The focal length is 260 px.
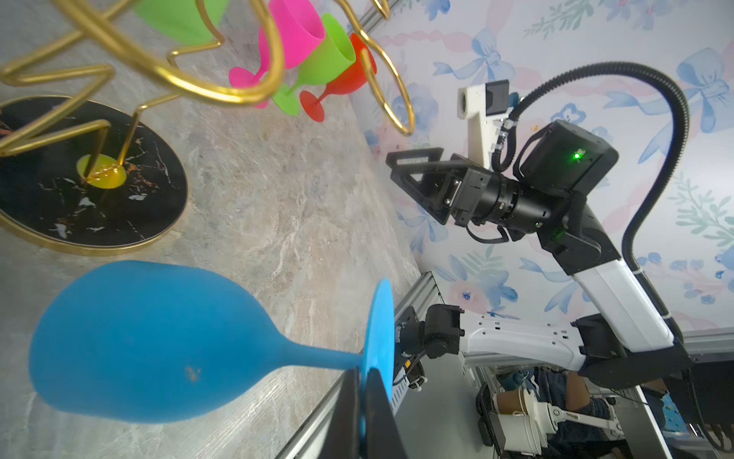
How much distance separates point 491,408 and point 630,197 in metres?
0.670

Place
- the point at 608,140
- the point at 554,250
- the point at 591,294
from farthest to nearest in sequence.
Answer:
1. the point at 608,140
2. the point at 591,294
3. the point at 554,250

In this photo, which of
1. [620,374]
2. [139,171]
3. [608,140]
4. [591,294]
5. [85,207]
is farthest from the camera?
[608,140]

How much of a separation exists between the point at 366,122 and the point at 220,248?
66.3cm

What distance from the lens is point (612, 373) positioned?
39.8 centimetres

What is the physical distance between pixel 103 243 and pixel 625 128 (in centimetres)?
88.2

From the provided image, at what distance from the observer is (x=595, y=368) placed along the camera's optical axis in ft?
1.353

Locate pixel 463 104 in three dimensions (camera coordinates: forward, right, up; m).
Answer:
(0.289, 0.115, 0.137)

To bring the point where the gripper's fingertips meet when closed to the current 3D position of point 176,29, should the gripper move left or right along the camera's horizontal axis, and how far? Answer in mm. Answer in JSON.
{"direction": "left", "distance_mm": 160}

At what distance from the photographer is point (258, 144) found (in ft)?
1.486

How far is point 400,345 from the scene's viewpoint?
56.4cm

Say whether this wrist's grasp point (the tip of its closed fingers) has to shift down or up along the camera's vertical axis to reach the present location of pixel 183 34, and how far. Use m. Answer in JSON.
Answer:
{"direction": "up", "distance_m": 0.219}

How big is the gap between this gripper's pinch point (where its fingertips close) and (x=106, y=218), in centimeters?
30.2

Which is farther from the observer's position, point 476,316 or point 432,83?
point 432,83

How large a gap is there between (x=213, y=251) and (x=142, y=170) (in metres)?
0.114

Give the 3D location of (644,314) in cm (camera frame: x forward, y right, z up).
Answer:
(34.0, 37.5, -9.6)

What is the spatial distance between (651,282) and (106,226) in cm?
96.4

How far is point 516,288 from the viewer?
73.4cm

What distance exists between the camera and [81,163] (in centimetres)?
25.0

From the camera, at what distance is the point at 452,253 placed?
806 mm

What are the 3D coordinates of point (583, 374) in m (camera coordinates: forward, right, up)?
(0.426, 0.370, -0.214)

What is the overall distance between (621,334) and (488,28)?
0.667m

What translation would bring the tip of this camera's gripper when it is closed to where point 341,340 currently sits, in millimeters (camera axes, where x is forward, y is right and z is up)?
(369, -35, -125)

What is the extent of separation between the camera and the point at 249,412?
314mm

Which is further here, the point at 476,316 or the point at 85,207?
the point at 476,316

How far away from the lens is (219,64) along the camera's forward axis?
1.451ft

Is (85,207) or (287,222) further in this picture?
(287,222)
